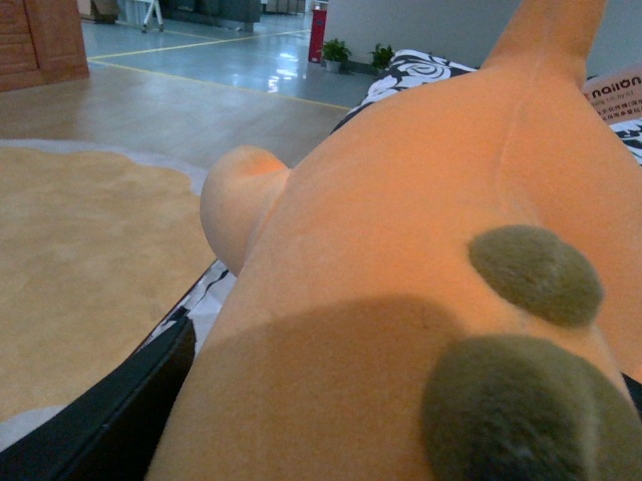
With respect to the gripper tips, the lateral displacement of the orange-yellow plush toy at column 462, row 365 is 17 millimeters right.
